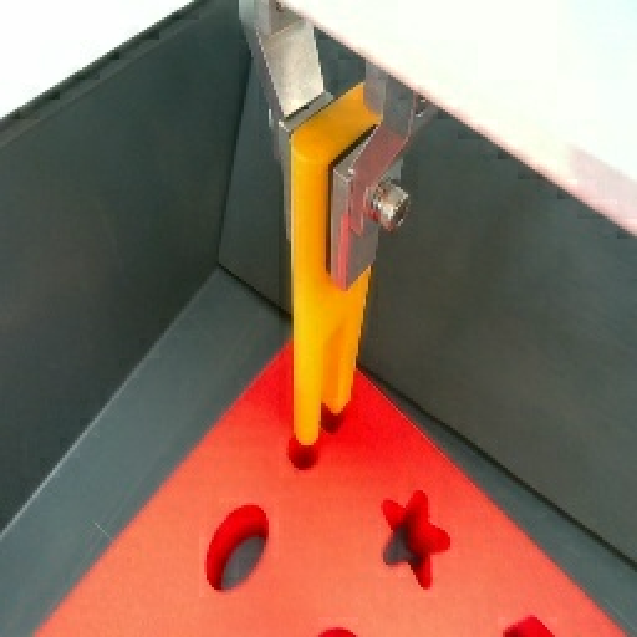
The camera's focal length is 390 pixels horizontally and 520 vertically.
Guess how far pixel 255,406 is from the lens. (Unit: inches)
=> Looks like 9.5 inches.
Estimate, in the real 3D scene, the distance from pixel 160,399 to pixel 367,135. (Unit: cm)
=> It's about 23.8 centimeters.
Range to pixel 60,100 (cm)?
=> Its depth is about 22.4 centimeters.
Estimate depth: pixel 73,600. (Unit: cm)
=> I'd say 18.9 centimeters.
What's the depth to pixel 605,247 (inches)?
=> Its depth is about 9.4 inches.
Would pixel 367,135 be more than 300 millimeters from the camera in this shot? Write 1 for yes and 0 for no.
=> 0
